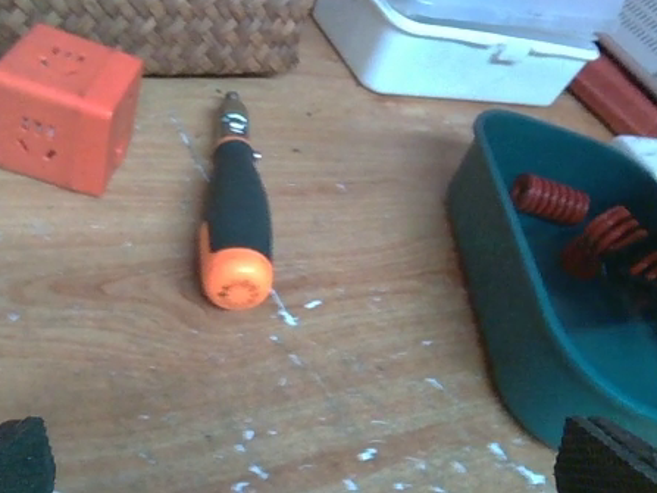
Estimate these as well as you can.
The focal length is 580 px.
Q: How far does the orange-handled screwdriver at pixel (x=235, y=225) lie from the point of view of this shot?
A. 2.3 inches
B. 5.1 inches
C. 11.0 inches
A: C
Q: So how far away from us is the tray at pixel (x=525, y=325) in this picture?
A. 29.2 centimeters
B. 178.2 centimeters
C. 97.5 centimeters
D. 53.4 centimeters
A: A
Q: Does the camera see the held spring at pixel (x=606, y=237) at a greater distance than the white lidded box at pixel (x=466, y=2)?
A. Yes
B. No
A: B
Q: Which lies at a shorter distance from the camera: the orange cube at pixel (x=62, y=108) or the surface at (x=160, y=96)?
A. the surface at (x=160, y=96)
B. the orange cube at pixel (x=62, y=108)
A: B
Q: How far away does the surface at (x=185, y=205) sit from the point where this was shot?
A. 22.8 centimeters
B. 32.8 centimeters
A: B
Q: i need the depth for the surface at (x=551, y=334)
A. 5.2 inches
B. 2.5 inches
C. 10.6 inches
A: C
